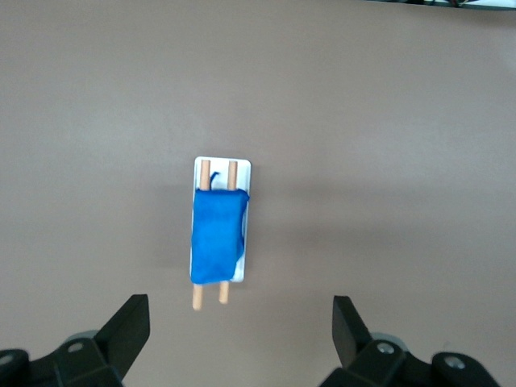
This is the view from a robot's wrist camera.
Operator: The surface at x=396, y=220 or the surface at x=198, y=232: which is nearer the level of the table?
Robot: surface at x=396, y=220
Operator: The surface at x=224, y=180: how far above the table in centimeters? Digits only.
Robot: 8.2
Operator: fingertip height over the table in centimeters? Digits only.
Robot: 45.8
